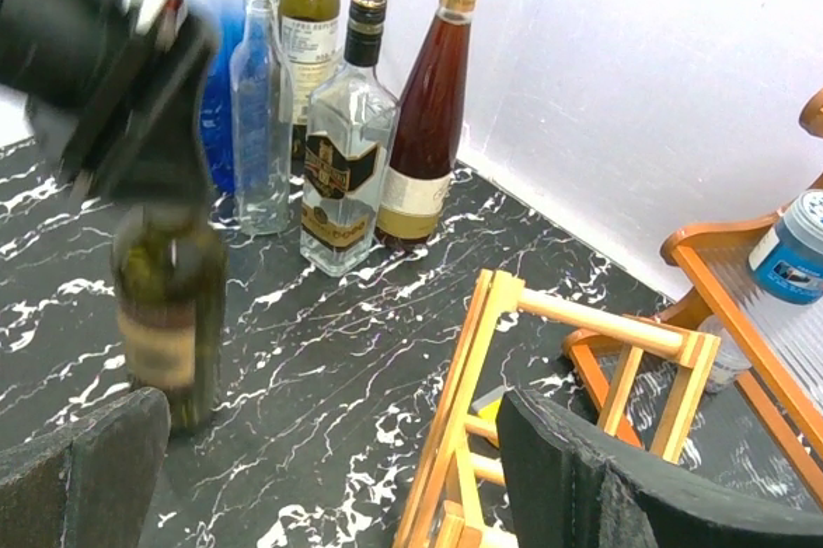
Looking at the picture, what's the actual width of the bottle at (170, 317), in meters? 0.068 meters
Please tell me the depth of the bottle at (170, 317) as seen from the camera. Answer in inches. 15.0 inches
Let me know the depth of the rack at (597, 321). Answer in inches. 13.7 inches
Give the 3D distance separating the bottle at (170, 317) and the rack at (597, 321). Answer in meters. 0.258 meters
